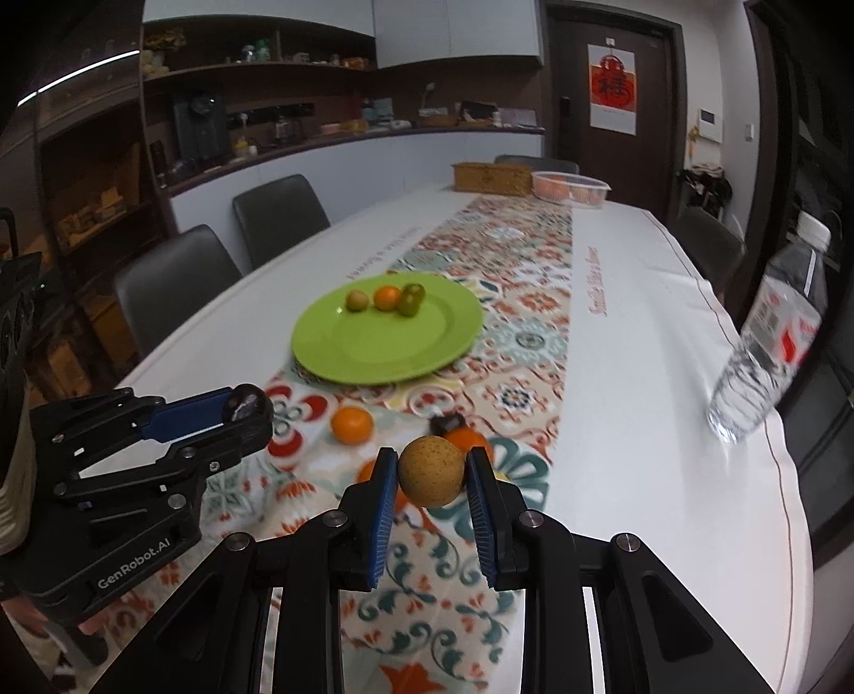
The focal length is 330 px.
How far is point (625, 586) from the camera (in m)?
0.047
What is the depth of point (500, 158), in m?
1.141
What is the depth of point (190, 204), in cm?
74.1
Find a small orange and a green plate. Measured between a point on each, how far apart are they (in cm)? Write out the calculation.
Small orange: pixel (351, 425), depth ~ 24.5 cm
Green plate: pixel (372, 345), depth ~ 35.1 cm
Gap in the image plane ~ 6.8 cm
Depth gap = 35.1 - 24.5 = 10.6 cm
Straight-line distance = sqrt(gap in the image plane**2 + depth gap**2) = sqrt(6.8**2 + 10.6**2) = 12.6 cm
